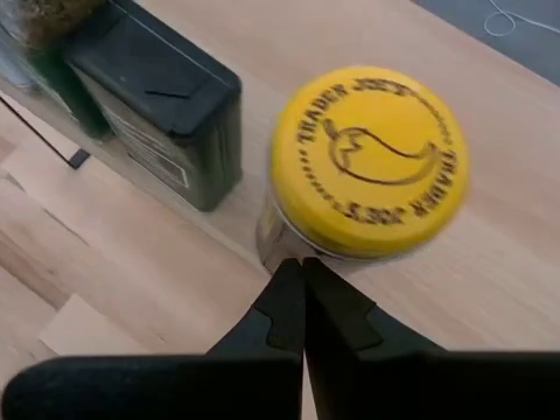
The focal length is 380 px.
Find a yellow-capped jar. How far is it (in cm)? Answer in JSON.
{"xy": [369, 165], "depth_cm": 8.3}
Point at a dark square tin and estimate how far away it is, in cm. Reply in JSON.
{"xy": [155, 103], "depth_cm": 12.0}
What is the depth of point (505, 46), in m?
1.44
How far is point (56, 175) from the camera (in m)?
0.35
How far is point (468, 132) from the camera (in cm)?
21.8
